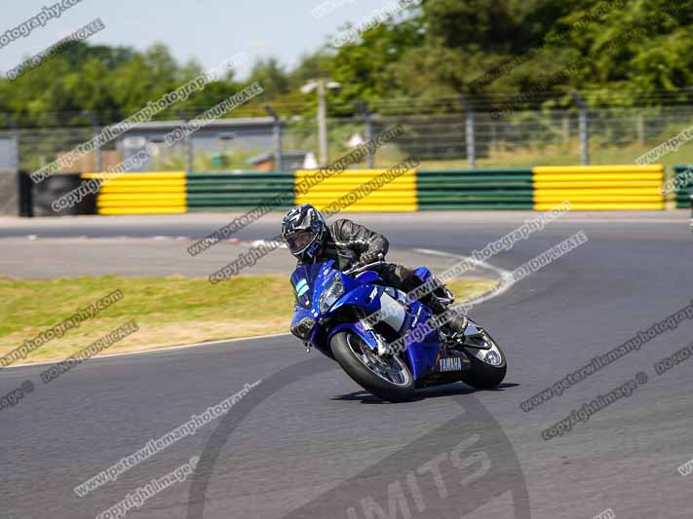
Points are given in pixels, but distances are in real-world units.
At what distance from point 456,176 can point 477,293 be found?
1228cm

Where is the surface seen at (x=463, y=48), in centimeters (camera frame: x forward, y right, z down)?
(4967, 493, -891)

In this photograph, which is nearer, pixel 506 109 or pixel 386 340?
pixel 386 340

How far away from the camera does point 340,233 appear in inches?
315

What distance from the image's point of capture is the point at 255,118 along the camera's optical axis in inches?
2773

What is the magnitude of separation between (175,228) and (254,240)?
12.0 ft

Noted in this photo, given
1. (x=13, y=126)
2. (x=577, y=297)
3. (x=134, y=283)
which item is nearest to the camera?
(x=577, y=297)

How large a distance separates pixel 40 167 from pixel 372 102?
9.46 meters

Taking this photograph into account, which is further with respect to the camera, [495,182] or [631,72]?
[631,72]

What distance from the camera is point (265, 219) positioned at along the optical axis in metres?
26.9

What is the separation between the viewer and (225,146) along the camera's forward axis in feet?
132

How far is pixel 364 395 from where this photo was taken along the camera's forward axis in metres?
8.19

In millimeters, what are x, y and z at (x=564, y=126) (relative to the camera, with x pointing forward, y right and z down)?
(27199, 5040, -3083)

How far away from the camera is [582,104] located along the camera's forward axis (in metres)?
26.6

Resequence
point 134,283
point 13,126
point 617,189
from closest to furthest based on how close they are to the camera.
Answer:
point 134,283 < point 617,189 < point 13,126

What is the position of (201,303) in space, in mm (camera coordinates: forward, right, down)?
(14543, -1787, 540)

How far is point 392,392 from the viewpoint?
764 cm

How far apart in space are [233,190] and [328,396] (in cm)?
2021

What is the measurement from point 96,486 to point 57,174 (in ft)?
75.7

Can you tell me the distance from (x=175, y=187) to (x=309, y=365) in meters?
19.4

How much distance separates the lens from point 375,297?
25.4ft

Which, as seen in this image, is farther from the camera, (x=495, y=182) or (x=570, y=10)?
(x=570, y=10)

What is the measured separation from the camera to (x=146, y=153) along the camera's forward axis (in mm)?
32621
